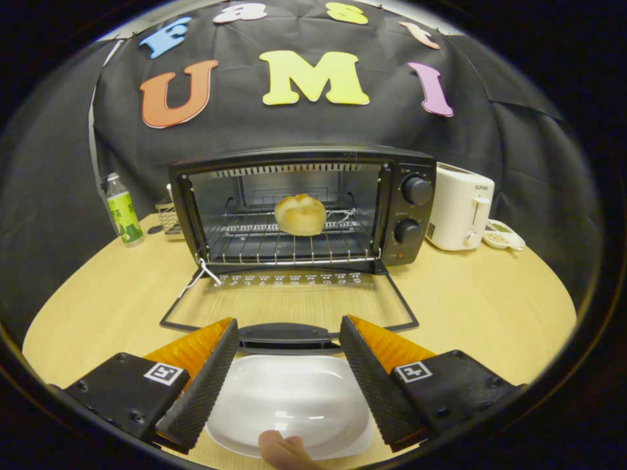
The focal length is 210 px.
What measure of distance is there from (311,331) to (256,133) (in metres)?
0.611

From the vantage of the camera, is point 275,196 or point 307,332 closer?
point 307,332

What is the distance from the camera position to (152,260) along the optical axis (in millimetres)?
327

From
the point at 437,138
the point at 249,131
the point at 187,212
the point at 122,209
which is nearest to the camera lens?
the point at 187,212

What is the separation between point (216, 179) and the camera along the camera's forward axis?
0.306 meters

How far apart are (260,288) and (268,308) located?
45 millimetres

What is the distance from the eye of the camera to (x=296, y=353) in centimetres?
15.4

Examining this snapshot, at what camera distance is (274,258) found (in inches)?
10.80

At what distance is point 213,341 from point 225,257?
0.194 m

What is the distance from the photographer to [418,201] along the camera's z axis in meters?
0.224

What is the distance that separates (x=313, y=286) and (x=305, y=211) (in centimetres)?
11.9

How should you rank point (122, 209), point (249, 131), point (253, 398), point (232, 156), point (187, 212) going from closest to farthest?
point (253, 398) < point (232, 156) < point (187, 212) < point (122, 209) < point (249, 131)

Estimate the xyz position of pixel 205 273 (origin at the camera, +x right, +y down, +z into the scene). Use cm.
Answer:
(-15.4, 6.4, 27.5)

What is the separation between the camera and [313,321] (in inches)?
8.89

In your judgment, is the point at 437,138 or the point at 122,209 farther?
the point at 437,138

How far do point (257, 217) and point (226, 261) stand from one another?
14.7 centimetres

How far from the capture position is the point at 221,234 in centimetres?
31.9

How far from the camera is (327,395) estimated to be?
12.7 cm

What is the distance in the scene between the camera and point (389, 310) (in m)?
0.239

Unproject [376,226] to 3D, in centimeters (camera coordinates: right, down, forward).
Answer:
(7.9, -1.3, 26.1)

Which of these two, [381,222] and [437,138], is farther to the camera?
[437,138]

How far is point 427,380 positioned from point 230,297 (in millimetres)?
256

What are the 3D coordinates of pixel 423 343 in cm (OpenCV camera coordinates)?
(12.8, 13.5, 18.6)
